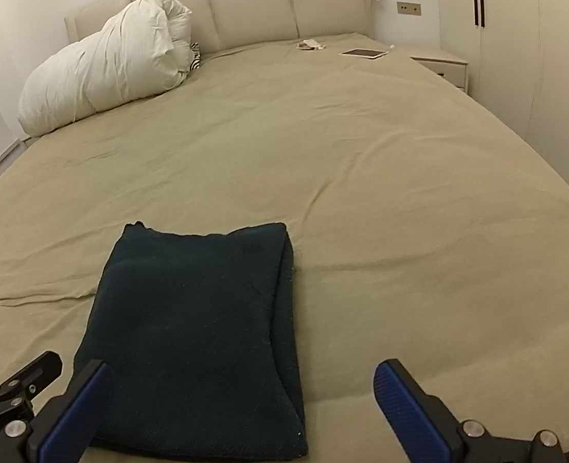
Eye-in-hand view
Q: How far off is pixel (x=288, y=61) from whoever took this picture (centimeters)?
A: 122.5 cm.
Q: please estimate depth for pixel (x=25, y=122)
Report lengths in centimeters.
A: 116.8 cm.
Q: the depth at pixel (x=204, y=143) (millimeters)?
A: 692 mm.
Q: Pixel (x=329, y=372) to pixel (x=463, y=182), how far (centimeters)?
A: 38.4 cm.
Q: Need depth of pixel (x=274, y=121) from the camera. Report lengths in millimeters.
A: 718 mm.
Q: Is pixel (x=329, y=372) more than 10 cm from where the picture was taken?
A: Yes.
